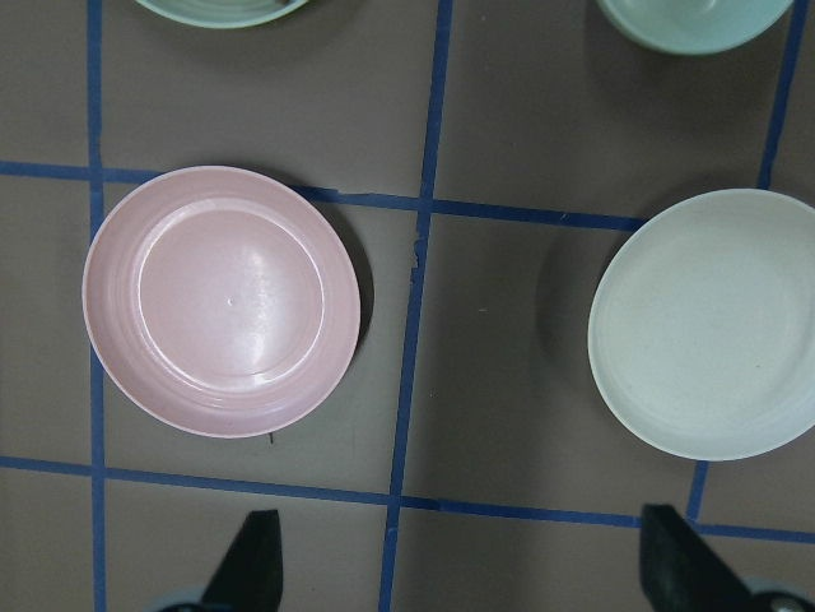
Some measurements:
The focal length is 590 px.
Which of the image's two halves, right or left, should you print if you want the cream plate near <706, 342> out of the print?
Left
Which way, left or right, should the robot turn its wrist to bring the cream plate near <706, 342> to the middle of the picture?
Right
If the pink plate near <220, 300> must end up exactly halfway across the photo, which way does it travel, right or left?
Right
